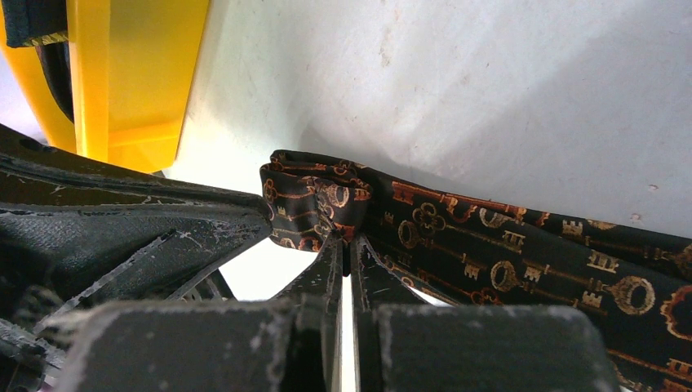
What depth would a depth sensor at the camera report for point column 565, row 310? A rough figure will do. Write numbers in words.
Three centimetres
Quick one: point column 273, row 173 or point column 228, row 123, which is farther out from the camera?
Point column 228, row 123
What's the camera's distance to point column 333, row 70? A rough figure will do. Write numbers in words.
Fourteen centimetres
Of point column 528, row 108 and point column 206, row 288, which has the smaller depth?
Point column 528, row 108
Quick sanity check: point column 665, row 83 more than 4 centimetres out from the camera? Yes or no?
Yes
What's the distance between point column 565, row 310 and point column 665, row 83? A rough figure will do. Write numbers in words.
Eight centimetres
